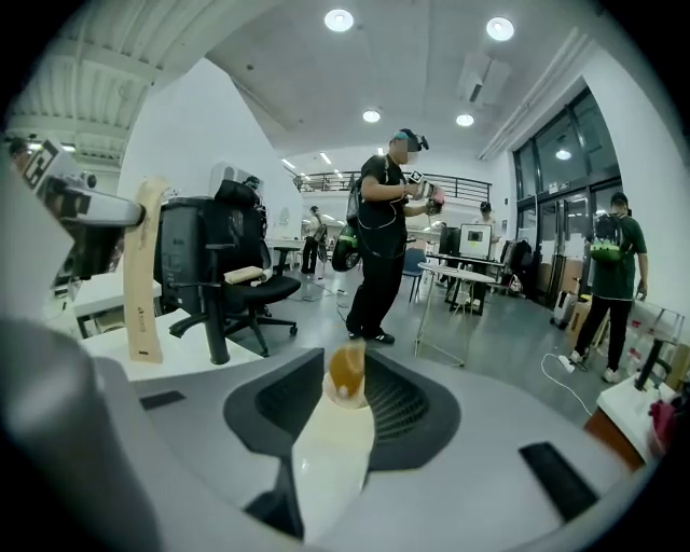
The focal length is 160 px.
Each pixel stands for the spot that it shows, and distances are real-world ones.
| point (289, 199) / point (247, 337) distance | 372 centimetres |
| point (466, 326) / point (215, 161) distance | 408 centimetres |
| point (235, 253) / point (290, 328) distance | 71 centimetres |
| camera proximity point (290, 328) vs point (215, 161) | point (290, 328) |
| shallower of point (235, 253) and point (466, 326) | point (235, 253) |
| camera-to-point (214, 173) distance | 183 centimetres |
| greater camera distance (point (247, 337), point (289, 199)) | point (289, 199) |
